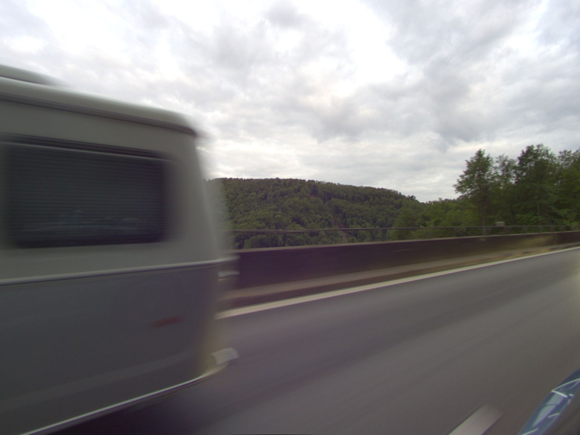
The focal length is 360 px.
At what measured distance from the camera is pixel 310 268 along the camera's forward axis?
8.14 metres

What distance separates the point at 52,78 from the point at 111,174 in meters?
0.59

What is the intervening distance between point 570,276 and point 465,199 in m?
77.7

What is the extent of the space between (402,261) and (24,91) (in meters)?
10.2

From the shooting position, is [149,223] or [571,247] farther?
[571,247]

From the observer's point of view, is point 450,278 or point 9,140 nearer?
point 9,140

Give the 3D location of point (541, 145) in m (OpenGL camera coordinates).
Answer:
(51.72, 14.35, -76.46)

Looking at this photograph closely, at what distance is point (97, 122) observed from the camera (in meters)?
1.90

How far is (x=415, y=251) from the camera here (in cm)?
1115

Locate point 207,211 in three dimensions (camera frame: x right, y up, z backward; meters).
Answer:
(-0.55, 0.04, -2.36)

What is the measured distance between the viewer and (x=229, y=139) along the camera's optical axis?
8.09 ft

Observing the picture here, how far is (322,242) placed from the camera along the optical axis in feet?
28.4

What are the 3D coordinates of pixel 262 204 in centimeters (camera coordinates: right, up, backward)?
(-21, 10, -274)

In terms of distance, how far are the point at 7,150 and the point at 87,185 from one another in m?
0.36

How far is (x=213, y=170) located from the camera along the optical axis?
2.44 m

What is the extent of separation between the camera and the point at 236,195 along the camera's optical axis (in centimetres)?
246

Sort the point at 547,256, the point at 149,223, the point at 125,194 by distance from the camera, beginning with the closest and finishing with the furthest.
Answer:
the point at 125,194, the point at 149,223, the point at 547,256

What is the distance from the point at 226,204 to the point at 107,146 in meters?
0.80

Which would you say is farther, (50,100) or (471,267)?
(471,267)

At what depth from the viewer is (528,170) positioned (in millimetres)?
74744

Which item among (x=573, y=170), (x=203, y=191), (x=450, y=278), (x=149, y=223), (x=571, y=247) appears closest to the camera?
(x=149, y=223)

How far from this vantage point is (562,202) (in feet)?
269

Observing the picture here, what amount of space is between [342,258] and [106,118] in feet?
24.6
